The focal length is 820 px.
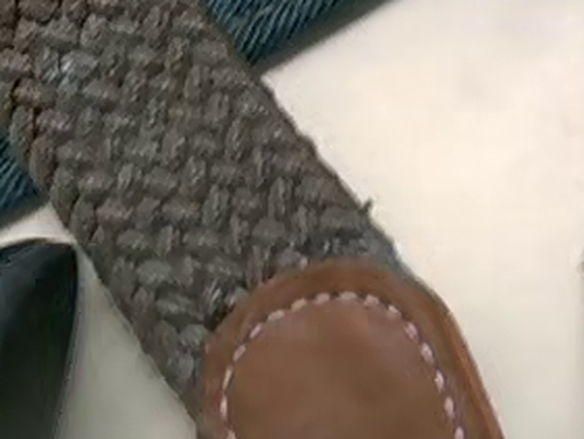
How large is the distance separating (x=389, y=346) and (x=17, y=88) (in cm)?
5.4

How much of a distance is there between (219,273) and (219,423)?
16 millimetres

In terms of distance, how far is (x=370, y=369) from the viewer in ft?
0.278

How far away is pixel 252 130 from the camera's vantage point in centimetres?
9.6

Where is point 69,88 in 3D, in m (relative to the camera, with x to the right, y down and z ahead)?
(-0.027, -0.016, 0.099)

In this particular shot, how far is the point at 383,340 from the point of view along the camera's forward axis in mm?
85

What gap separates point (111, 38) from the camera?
10.0cm

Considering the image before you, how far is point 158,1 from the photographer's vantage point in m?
0.101

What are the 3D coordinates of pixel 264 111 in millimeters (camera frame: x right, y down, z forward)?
(-3, -13, 97)

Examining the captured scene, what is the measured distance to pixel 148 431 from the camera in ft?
0.330

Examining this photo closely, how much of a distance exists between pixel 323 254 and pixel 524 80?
4.5 cm

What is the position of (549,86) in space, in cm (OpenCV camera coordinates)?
(3.6, -1.9, 11.5)

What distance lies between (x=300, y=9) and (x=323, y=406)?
5.7 centimetres

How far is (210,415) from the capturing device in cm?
8.7

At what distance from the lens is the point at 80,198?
0.096 meters

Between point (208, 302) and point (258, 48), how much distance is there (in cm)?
4.0

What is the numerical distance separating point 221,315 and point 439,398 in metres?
0.025

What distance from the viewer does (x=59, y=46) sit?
0.100 metres
